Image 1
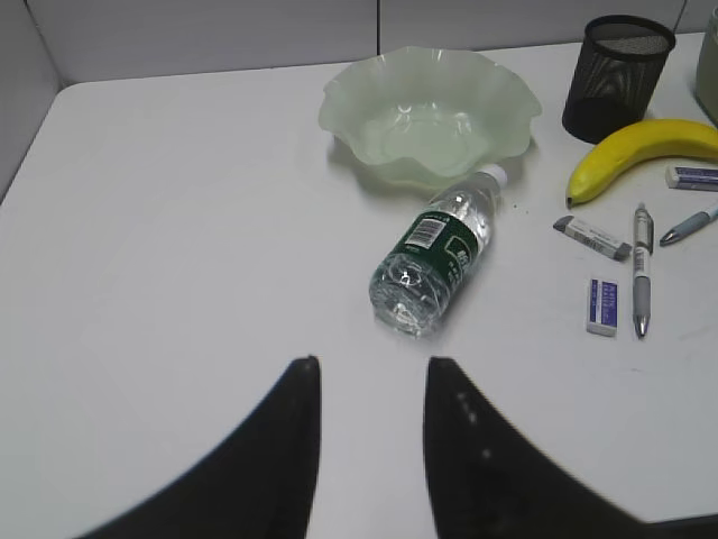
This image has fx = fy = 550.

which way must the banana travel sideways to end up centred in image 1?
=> left
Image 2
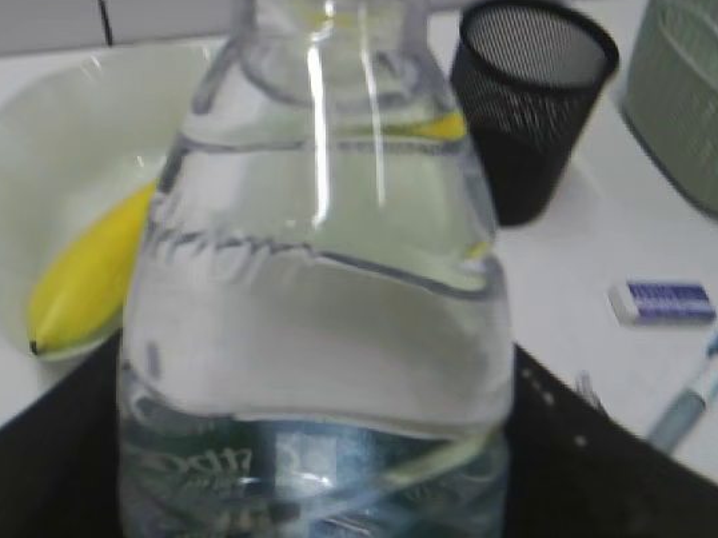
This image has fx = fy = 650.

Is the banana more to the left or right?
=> left
